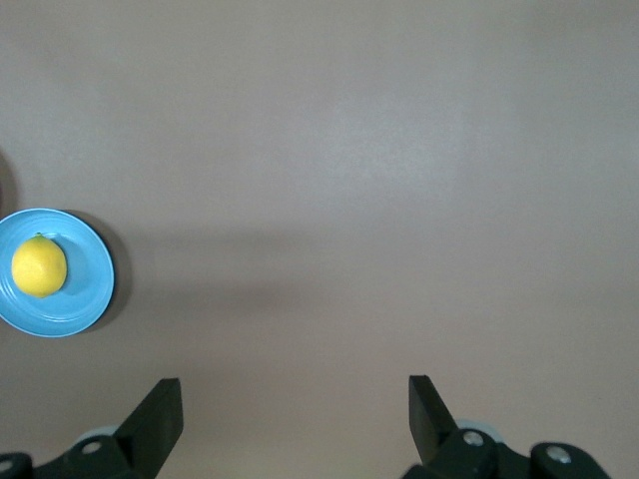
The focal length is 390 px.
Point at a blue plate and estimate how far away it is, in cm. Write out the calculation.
Position in the image: (67, 311)
Endpoints: (57, 211), (57, 336)
Size in pixels = 336 - 211 = 125 px
Physical size: about 19.5 cm
Distance = focal length * physical size / size in pixels = 390 * 19.5 / 125 = 60.8 cm
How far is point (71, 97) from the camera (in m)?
0.564
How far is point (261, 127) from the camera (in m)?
0.574
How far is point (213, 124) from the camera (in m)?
0.572
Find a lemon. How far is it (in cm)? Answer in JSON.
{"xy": [38, 264], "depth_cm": 53.4}
